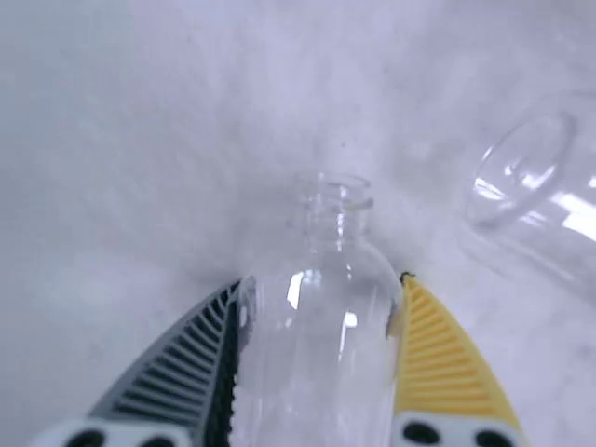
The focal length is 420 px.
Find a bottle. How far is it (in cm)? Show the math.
Pixel: (318, 368)
Edge pixels: (242, 308), (396, 314)
Size in pixels = sqrt((396 - 242)**2 + (314 - 308)**2) = 154 px
Actual size ~ 4.8 cm
Depth = focal length * actual size / size in pixels = 420 * 4.8 / 154 = 13.1 cm
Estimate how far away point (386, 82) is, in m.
0.112
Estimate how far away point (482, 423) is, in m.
0.085
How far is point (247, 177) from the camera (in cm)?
11.9
